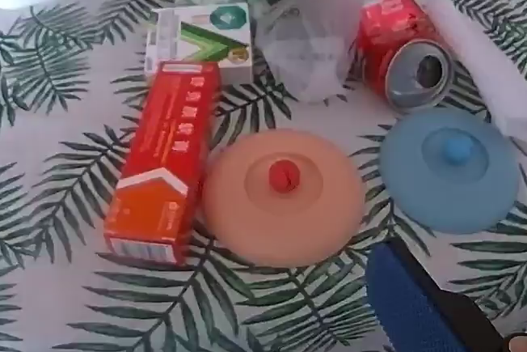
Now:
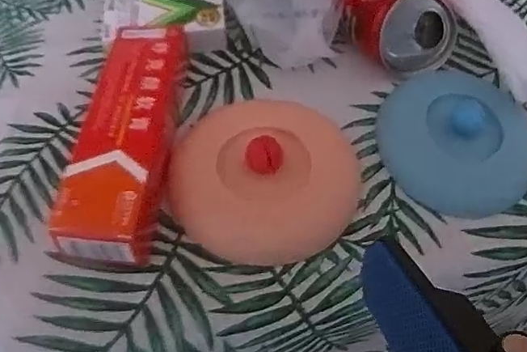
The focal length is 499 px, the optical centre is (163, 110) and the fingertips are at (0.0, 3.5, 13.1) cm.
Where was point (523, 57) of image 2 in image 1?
[511, 97]
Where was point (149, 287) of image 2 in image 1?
[186, 283]
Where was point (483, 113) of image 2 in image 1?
[472, 145]
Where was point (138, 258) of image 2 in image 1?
[177, 259]
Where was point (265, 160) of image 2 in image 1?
[284, 180]
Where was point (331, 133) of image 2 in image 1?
[341, 159]
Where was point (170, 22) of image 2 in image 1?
[205, 58]
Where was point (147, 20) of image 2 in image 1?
[185, 56]
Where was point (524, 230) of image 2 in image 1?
[505, 245]
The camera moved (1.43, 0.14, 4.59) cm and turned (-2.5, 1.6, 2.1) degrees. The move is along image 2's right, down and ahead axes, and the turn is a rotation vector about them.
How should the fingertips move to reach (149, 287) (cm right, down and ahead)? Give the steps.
In image 1: (186, 283)
Lens distortion: small
With the camera's turn undone = (186, 283) rotated by (2.5, -1.6, -2.1) degrees = (178, 258)
Disparity in x = 178 - 149 = 29 px
Pixels from centre = 178 - 163 = 15 px
Depth = (focal length * move right - pixels from centre * move ahead) / disparity = (499 * 1.43 - 15 * 4.59) / 29 = (713.57 - 68.85) / 29 = 644.72 / 29 = 22.2 cm
Right of the camera ≈ -0.6 cm
Down from the camera ≈ 8.2 cm
Offset = (right, down, depth) - fingertips = (-0.6, 8.2, 22.2) - (0.0, 3.5, 13.1) = (-0.6, 4.7, 9.1) cm
Between the fingers? no
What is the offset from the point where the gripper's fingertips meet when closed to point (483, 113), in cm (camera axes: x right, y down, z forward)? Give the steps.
In image 1: (472, 145)
Lens distortion: too large to triangulate
Estimated depth ≈ 23.1 cm
Right of the camera ≈ 17.5 cm
Down from the camera ≈ 0.2 cm
Offset = (right, down, depth) - fingertips = (17.5, 0.2, 23.1) - (0.0, 3.5, 13.1) = (17.5, -3.3, 10.0) cm
Between the fingers? no
